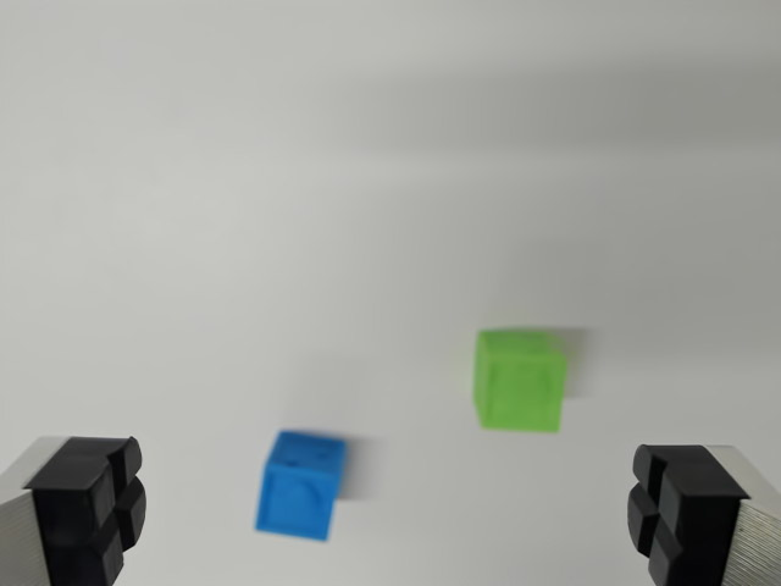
**Question:** If the robot picked up the blue cube at pixel <300, 484>, would it need to carry it left or right to reach the green cube at pixel <520, 379>?
**Answer:** Right.

**Question:** If the robot picked up the green cube at pixel <520, 379> and carried it over to the blue cube at pixel <300, 484>, would it move up or down in the image?
**Answer:** Down.

**Question:** Is the blue cube at pixel <300, 484> narrow enough to fit between fingers with a 1 in opening? (yes/no)
**Answer:** No.

